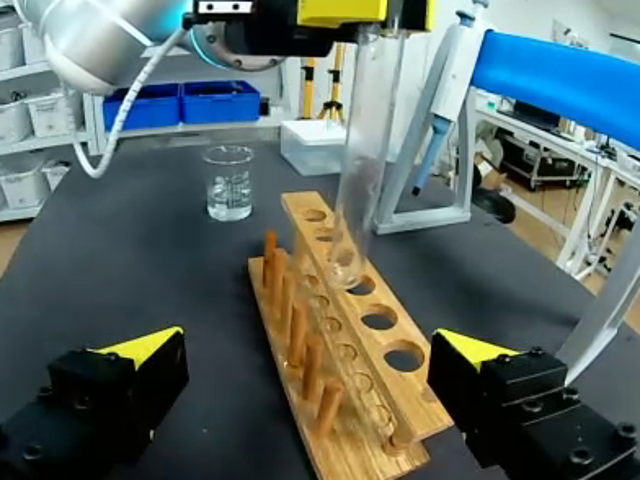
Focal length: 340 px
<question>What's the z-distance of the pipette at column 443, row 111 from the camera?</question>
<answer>approx. 0.313 m</answer>
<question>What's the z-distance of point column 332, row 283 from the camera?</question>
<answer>approx. 0.215 m</answer>
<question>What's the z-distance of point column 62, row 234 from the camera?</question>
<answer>approx. 0.360 m</answer>
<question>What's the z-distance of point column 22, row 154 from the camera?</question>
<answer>approx. 1.544 m</answer>
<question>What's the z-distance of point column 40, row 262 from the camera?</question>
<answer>approx. 0.306 m</answer>
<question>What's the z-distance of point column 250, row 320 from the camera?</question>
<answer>approx. 0.292 m</answer>
